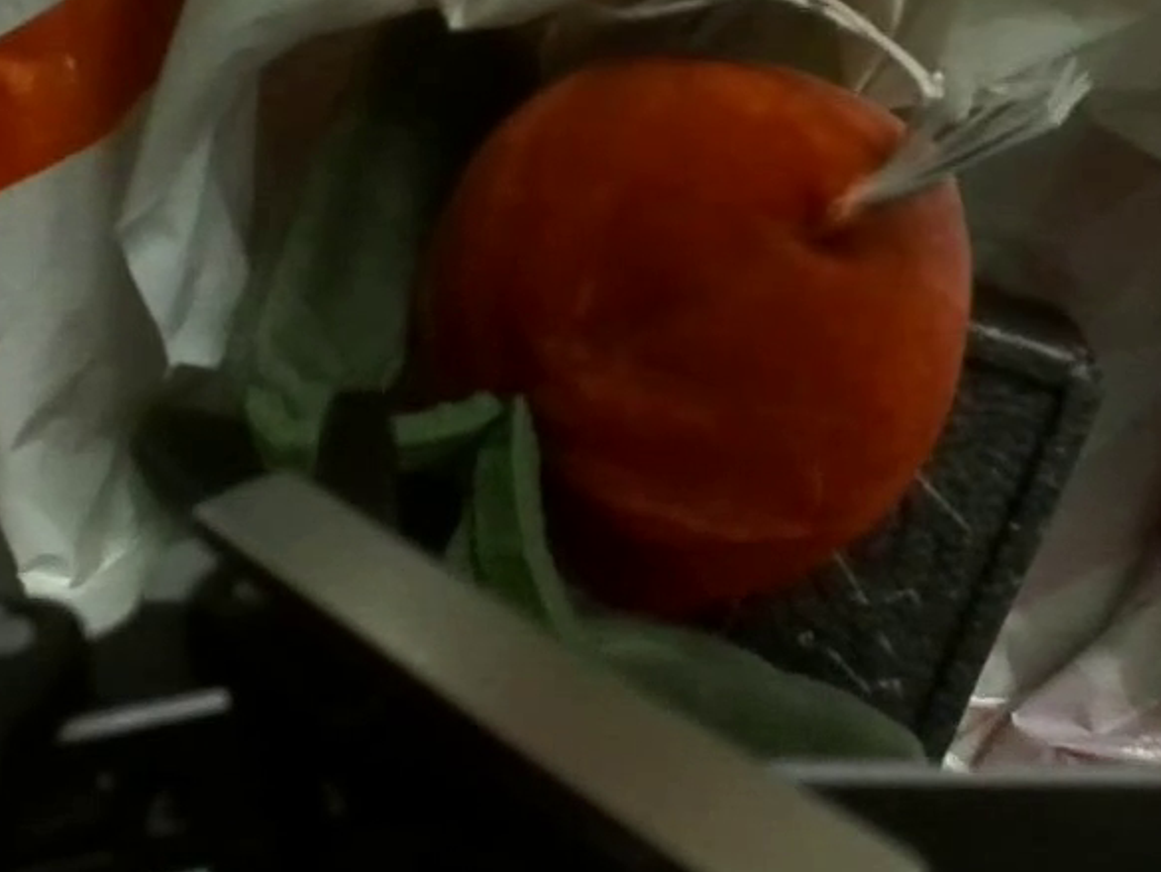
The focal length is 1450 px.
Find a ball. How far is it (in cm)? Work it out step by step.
Location: (696, 333)
Edge pixels: (537, 94), (879, 526)
Apparent span = √((879 − 537)² + (526 − 94)²) = 551 px
Real span ≈ 7.4 cm
Distance from the camera = focal length × real span / apparent span = 1450 × 7.4 / 551 = 19.5 cm
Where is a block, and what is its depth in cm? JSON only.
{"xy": [1001, 496], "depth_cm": 24.3}
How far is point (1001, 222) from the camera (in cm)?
25.2
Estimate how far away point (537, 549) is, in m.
0.191
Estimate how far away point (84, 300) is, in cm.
24.2
